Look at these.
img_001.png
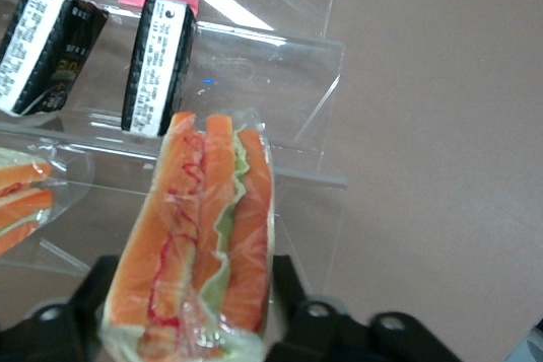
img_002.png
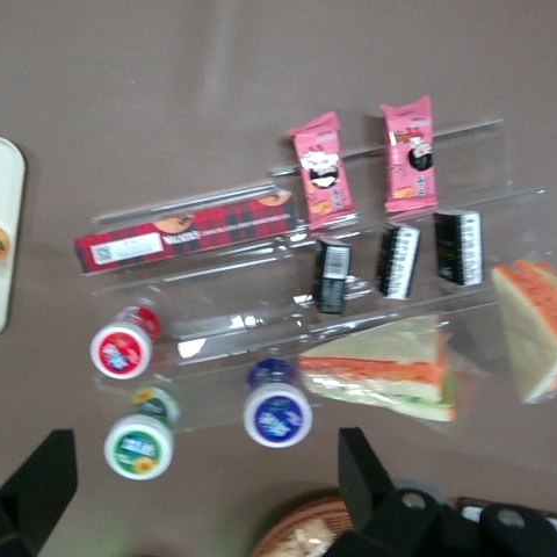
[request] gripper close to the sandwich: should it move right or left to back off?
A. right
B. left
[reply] B.
